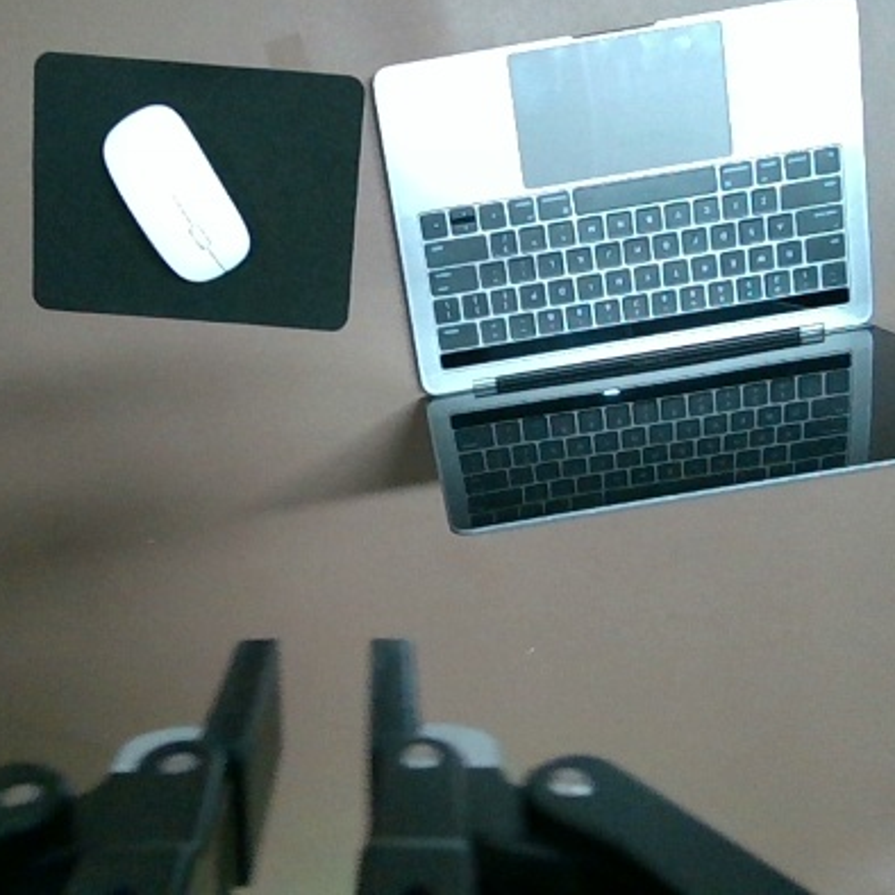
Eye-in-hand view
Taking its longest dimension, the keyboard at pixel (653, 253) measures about 27.2 cm.
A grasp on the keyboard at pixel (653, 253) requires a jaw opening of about 9.7 cm.
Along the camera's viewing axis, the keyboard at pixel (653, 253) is 56.7 cm out.
